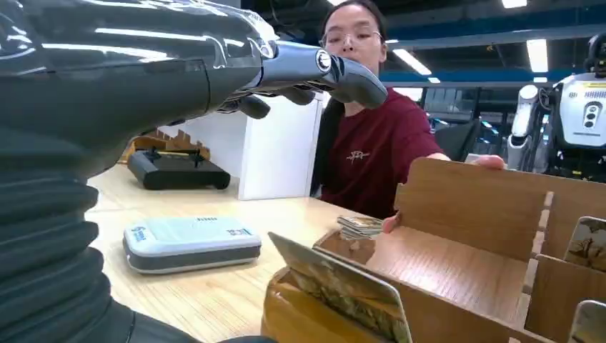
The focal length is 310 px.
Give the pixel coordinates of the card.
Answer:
[336, 289]

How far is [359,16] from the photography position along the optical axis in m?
0.729
